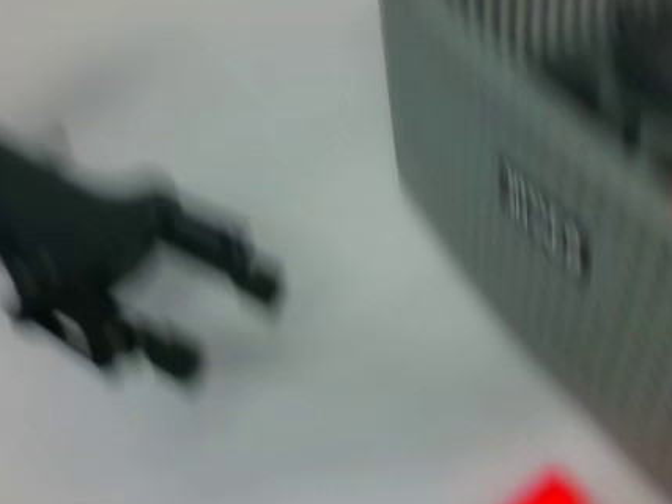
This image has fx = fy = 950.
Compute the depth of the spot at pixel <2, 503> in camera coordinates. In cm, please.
39.2 centimetres
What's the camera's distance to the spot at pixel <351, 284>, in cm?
44.9 centimetres
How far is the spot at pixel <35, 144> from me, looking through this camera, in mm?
540 millimetres
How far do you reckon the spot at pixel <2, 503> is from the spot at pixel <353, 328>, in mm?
169 millimetres
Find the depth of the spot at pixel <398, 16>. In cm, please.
38.5 centimetres
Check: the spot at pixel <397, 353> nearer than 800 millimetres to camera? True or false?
True
